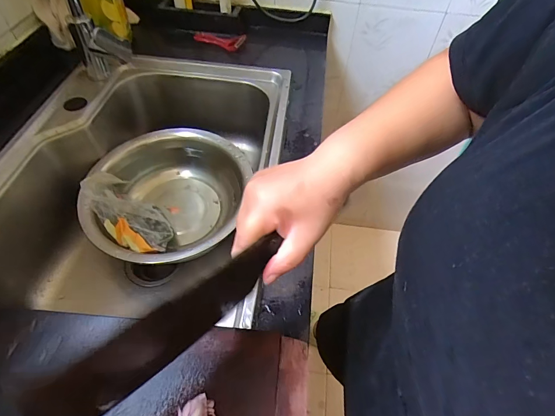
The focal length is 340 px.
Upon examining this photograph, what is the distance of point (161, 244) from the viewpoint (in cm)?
57.7

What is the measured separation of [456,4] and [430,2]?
0.057 m

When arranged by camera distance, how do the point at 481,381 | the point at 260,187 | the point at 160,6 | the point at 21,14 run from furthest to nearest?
the point at 160,6
the point at 21,14
the point at 260,187
the point at 481,381

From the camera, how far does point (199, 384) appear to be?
325 millimetres

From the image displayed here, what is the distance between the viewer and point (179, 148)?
726 millimetres

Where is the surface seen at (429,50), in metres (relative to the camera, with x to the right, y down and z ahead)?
(0.385, -0.398, 0.848)

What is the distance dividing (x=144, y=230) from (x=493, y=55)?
0.522 m

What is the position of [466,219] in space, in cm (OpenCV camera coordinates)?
(10.9, 0.7, 19.3)

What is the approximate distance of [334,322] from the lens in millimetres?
750

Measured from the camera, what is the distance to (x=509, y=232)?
17.2cm

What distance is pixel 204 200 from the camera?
2.301 feet

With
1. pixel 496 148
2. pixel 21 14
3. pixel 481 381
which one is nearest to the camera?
pixel 481 381

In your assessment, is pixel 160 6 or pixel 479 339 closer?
pixel 479 339

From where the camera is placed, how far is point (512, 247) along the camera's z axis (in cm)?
16.8

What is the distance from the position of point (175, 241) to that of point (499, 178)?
561 millimetres

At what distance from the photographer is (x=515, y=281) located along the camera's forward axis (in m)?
0.163

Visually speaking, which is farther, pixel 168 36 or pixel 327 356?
pixel 168 36

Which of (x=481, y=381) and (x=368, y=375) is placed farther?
(x=368, y=375)

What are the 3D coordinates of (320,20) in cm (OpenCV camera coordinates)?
(10.6, -45.4, 81.9)

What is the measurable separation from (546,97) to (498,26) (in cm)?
10.1

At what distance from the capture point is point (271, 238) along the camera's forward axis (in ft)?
0.896

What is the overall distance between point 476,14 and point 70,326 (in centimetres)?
95.6

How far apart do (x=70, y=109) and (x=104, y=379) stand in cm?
50.4
